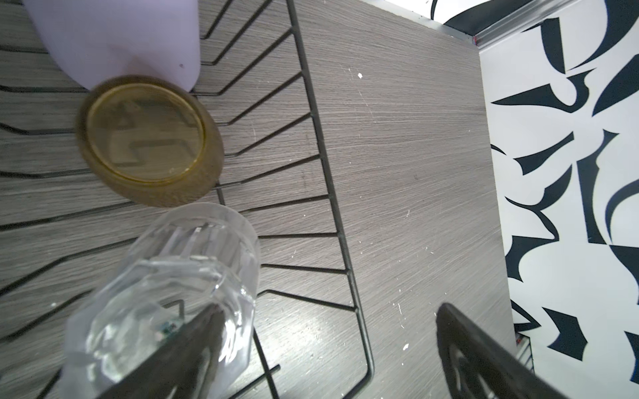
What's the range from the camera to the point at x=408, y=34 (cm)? 39.4 centimeters
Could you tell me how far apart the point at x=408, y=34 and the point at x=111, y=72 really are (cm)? 42.8 centimeters
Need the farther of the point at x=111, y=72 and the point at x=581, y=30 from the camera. the point at x=581, y=30
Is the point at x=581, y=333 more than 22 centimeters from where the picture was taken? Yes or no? yes
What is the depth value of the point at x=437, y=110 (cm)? 42.8 centimeters
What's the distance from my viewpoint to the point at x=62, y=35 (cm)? 10.7 centimeters
